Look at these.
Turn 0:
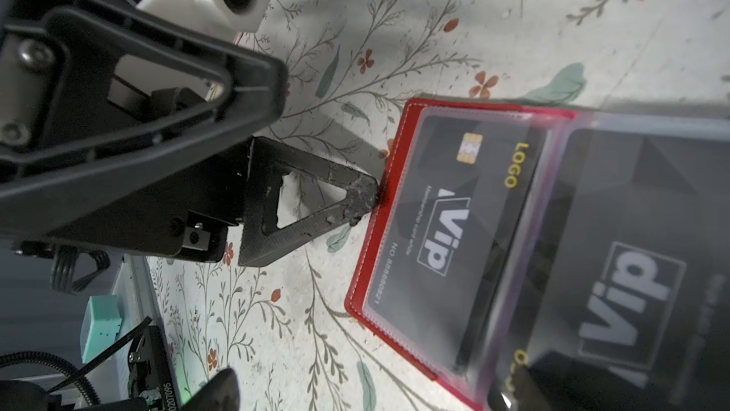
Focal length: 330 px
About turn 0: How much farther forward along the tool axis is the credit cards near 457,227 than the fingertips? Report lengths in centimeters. 4.6
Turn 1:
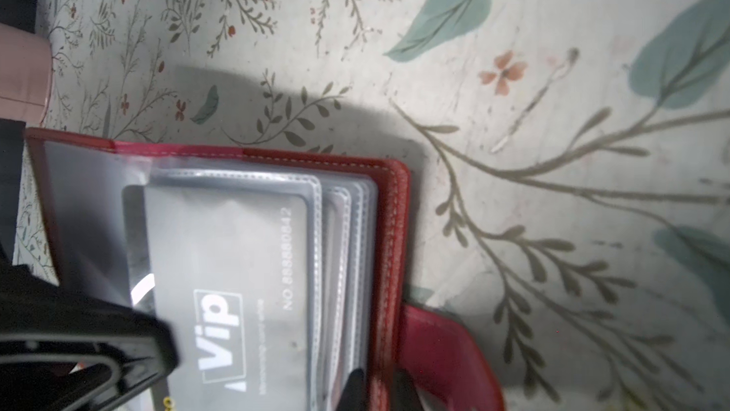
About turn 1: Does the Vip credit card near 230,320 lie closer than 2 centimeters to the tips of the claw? no
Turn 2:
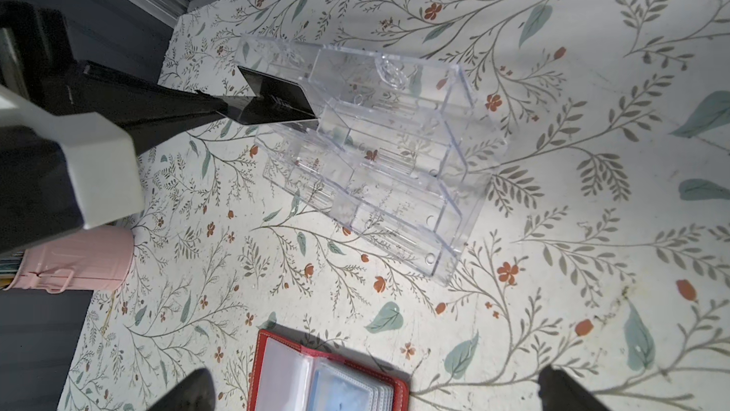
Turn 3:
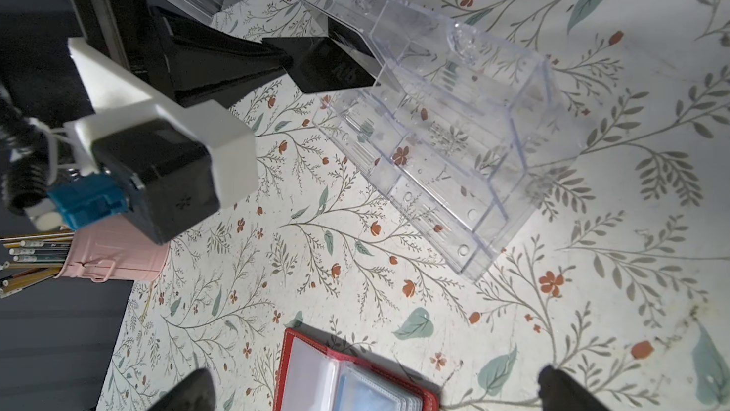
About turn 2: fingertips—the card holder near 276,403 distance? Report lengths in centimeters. 23.6
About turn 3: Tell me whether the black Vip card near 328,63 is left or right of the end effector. left
